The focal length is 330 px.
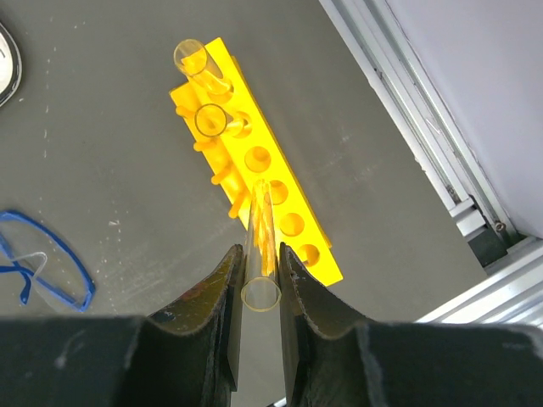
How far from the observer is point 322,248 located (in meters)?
0.296

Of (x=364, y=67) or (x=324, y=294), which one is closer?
(x=324, y=294)

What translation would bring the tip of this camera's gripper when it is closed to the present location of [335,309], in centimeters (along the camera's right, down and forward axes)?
(1.9, 0.5, -7.0)

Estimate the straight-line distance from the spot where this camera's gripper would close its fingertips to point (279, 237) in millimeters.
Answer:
145

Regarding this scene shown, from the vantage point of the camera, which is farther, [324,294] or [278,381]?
[278,381]

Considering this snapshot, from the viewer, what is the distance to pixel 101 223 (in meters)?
0.388

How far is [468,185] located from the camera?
402 mm

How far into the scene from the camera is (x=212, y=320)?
71mm

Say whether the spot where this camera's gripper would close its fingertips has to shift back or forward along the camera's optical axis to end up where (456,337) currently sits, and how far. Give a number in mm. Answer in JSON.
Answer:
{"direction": "back", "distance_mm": 116}

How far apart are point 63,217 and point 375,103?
14.89 inches

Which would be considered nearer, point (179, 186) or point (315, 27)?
point (315, 27)

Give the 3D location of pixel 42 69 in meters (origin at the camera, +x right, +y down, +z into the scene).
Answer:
(-0.244, -0.146, 0.350)

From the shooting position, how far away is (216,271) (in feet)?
0.361

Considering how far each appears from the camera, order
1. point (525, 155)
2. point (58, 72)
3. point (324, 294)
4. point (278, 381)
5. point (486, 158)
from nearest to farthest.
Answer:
point (324, 294), point (525, 155), point (58, 72), point (486, 158), point (278, 381)

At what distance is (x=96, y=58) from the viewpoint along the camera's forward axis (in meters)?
0.348

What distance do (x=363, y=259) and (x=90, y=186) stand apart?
12.95 inches

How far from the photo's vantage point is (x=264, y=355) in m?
0.426

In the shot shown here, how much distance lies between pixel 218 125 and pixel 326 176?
0.212 meters

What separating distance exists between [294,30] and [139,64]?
166mm

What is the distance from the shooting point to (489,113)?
1.104 ft

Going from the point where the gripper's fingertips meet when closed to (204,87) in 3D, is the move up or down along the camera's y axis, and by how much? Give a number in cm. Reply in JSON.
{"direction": "up", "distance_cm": 11.1}

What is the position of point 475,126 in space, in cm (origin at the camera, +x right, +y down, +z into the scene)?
(23.5, -9.1, 37.8)

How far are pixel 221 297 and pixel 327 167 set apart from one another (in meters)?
0.300

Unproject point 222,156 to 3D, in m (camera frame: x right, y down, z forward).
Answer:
(-0.052, -0.053, 0.355)

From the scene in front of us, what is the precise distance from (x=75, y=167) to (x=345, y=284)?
343mm

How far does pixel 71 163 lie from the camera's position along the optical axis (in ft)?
1.222

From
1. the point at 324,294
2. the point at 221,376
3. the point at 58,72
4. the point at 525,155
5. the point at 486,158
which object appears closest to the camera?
the point at 221,376
